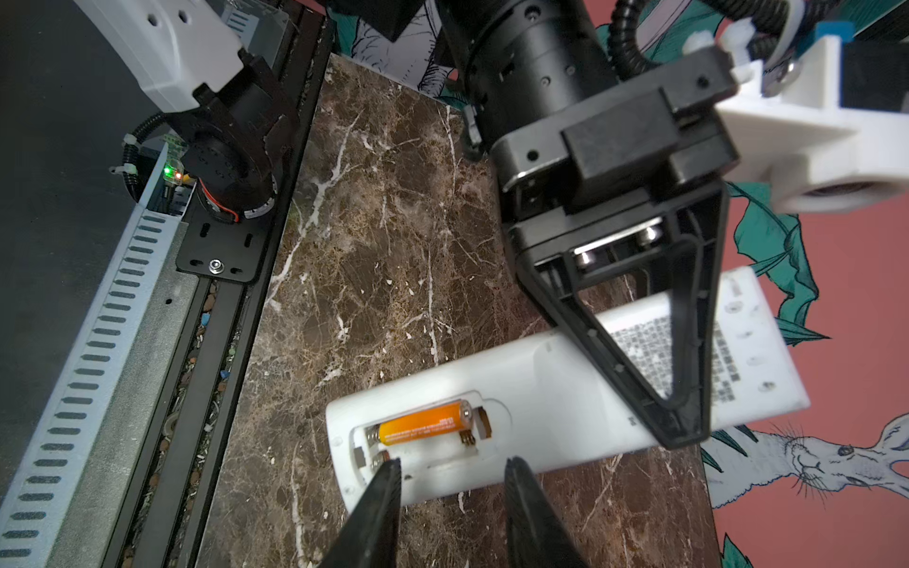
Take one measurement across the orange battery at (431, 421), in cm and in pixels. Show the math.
Physical span ≈ 4.2 cm
Opposite edges: (377, 432), (472, 413)
Span in pixels = √((472 - 377)² + (432 - 413)²) = 97 px
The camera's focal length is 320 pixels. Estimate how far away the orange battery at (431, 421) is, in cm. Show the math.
Depth = focal length × physical span / span in pixels = 320 × 4.2 / 97 = 13.9 cm
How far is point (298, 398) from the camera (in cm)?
33.2
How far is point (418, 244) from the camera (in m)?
0.444
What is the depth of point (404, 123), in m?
0.497
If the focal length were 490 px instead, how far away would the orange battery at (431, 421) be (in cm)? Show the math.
Depth = focal length × physical span / span in pixels = 490 × 4.2 / 97 = 21.2 cm
